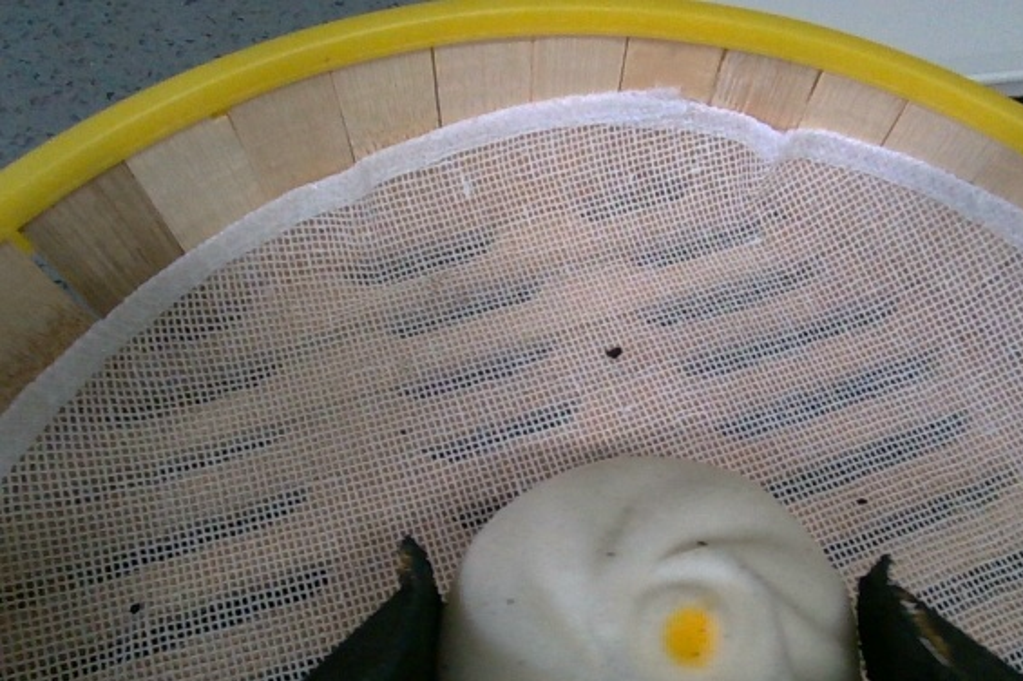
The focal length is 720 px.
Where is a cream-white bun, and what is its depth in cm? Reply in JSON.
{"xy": [643, 663], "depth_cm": 7.6}
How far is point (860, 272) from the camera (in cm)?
14.3
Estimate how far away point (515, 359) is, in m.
0.134
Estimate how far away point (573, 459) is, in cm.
12.7
